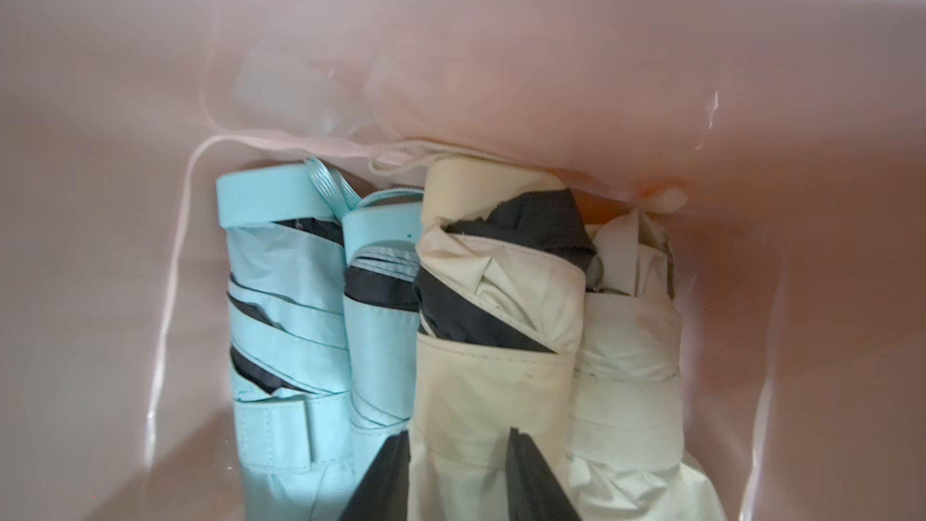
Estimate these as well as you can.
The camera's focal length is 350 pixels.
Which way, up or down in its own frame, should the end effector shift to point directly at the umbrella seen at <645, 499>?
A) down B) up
A
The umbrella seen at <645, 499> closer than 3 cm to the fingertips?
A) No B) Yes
A
